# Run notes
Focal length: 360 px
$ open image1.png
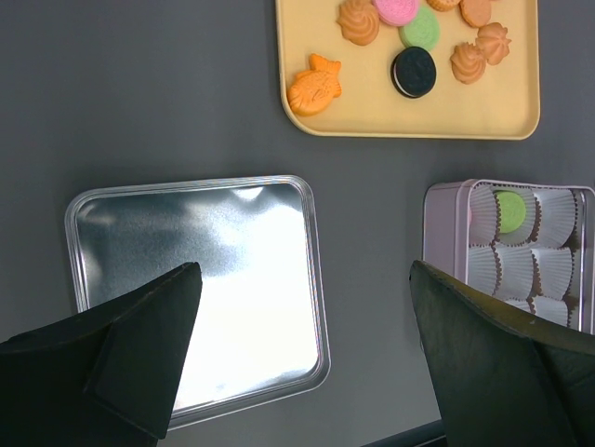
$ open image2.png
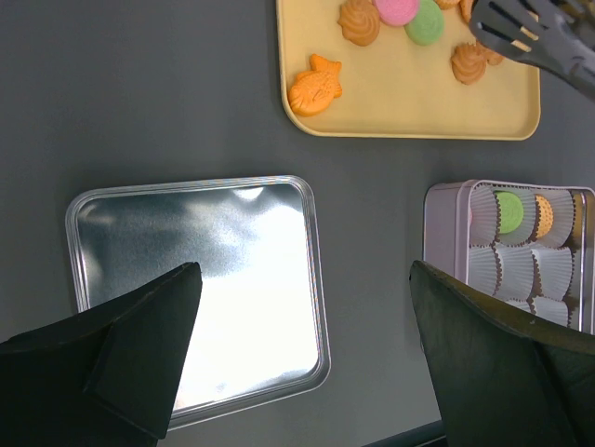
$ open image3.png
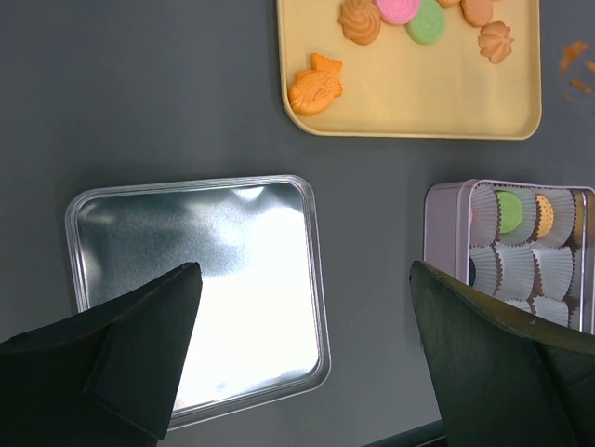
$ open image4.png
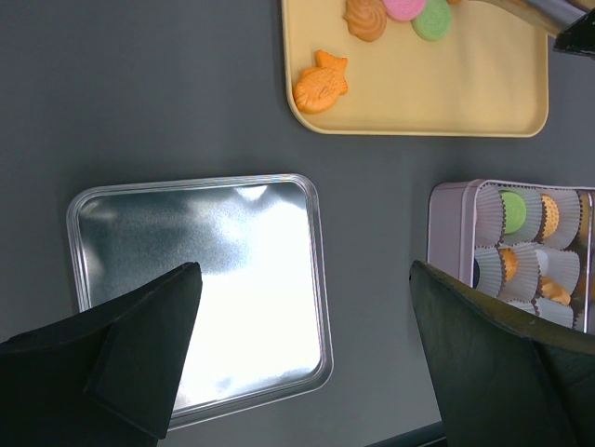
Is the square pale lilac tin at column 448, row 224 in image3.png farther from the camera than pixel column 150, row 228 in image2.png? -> Yes.
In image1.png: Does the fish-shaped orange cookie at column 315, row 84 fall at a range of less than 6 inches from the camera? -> No.
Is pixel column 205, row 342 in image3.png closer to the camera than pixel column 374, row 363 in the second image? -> Yes.
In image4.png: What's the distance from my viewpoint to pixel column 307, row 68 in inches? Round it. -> Around 12 inches.
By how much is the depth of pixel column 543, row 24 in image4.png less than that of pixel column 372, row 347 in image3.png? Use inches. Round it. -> 3 inches.
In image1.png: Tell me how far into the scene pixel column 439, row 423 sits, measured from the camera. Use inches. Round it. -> Around 15 inches.
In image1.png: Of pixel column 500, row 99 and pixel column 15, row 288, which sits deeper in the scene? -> Pixel column 500, row 99.
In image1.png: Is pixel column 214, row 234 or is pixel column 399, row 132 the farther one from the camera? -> Pixel column 399, row 132.
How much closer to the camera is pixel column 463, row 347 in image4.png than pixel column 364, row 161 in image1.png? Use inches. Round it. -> 10 inches.
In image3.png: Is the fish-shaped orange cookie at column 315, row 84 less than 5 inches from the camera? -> No.
